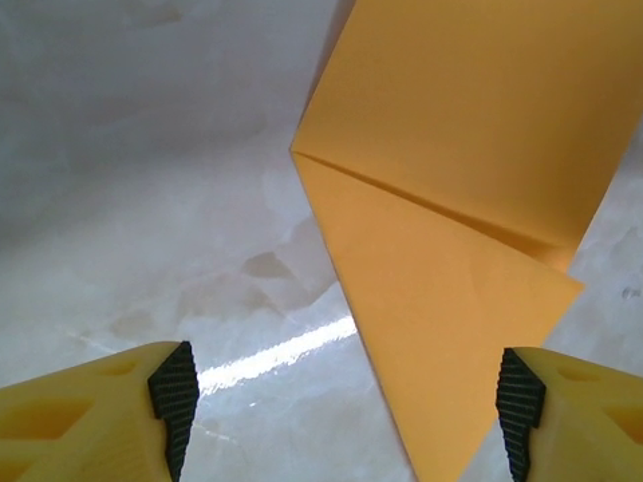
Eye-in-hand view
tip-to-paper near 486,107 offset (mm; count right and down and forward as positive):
44, -19, 92
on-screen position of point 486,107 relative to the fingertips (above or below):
above
